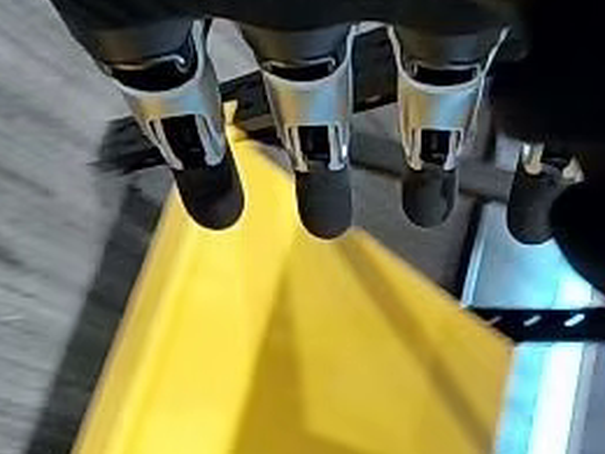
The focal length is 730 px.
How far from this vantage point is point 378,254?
759mm

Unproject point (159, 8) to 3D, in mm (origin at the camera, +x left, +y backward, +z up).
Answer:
(17, -98, 26)

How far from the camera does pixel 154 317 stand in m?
0.55

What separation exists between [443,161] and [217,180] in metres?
0.06

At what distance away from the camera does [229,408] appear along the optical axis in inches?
22.54

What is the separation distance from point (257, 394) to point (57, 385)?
198mm

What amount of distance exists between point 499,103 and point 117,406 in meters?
0.49

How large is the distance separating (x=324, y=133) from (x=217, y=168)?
0.085 feet

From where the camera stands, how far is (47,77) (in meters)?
0.74

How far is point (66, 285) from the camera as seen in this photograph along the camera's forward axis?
27.58 inches

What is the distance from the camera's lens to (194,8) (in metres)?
0.10

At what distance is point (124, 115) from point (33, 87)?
3.64 inches

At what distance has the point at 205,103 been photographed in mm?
156

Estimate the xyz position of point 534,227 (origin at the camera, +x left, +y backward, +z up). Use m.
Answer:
(-0.056, -0.176, 0.000)

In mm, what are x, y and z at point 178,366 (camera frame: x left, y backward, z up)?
(94, -549, -105)

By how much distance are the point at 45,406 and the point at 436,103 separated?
23.14 inches

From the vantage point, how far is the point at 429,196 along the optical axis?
201mm

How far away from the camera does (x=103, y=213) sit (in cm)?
74.8
